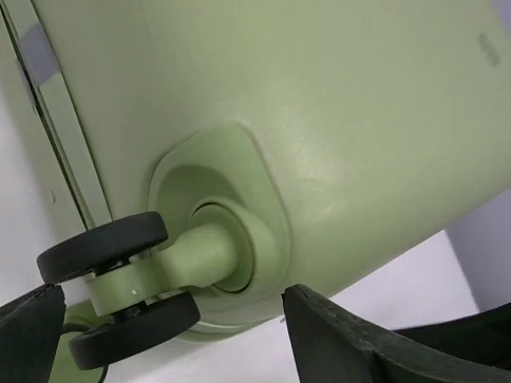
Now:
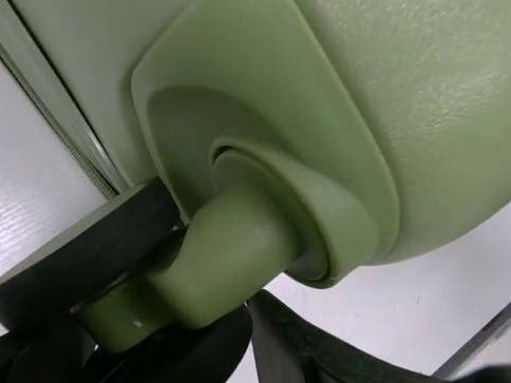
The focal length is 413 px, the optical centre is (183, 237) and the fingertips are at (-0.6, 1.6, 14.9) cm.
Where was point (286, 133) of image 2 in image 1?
[242, 195]
